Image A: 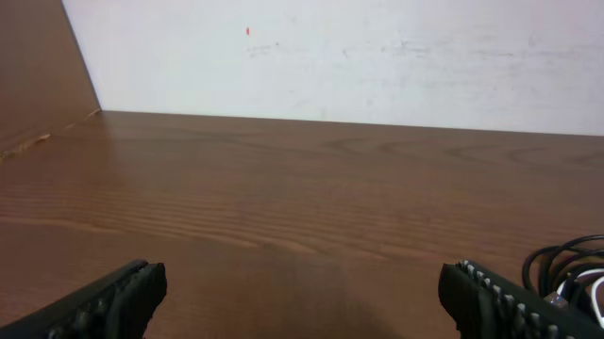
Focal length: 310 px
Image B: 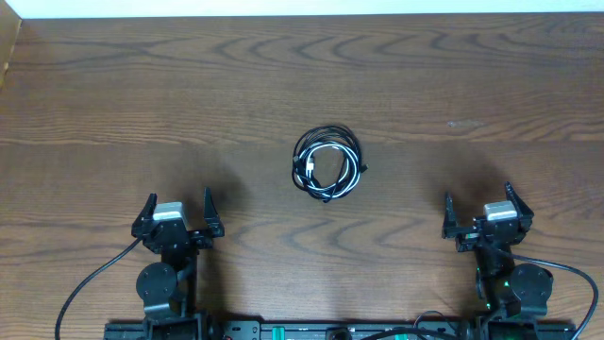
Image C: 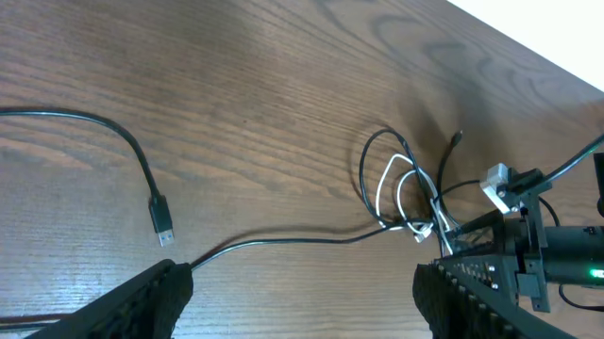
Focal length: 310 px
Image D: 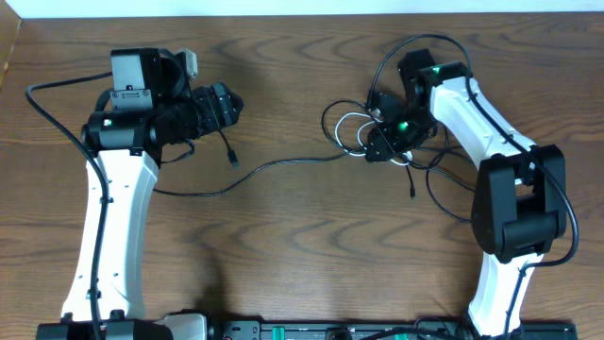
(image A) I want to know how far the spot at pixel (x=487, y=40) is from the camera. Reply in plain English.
It's roughly 0.510 m from the lens.

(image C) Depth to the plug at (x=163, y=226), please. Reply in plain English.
Close to 0.283 m.

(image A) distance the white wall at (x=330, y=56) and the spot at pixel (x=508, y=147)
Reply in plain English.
Around 0.349 m.

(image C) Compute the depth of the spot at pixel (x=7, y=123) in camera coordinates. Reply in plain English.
0.240 m, roughly.

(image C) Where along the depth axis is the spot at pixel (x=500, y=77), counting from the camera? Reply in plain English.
It's about 0.571 m away.

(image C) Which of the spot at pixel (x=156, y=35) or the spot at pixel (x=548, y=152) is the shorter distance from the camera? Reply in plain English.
The spot at pixel (x=156, y=35) is closer.

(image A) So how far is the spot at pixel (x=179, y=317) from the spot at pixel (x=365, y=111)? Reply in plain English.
Around 0.472 m.

